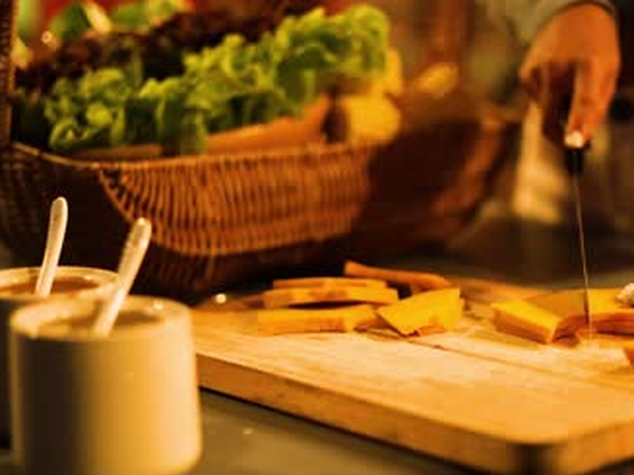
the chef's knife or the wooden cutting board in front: The wooden cutting board
